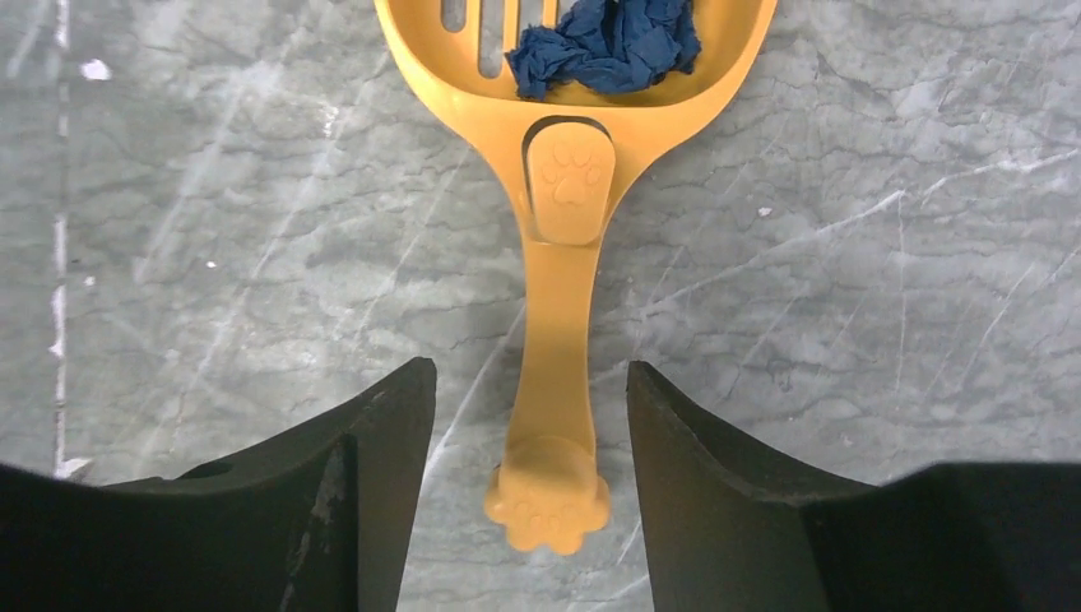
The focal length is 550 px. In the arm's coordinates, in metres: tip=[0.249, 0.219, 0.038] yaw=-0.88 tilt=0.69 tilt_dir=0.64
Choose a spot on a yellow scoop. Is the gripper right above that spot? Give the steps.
Yellow scoop: at (569, 147)
Spot straight below the gripper: (529, 361)
Offset right in the picture ≈ 0.009 m
Offset up in the picture ≈ 0.058 m
Picture right, in the arm's axes = (cos(yaw), sin(yaw)) = (cos(-0.88), sin(-0.88)) = (0.637, -0.771)
Picture up, in the arm's axes = (-sin(yaw), cos(yaw)) = (0.771, 0.637)
Move = offset right × picture right + offset up × picture up = 0.009 × (0.637, -0.771) + 0.058 × (0.771, 0.637) = (0.050, 0.030) m
Target = tip + move = (0.249, 0.219) + (0.050, 0.030) = (0.299, 0.249) m
Length of the move = √(0.050² + 0.030²) = 0.058 m
Lined up (within 0.02 m)? 0.058 ≥ 0.02, so no
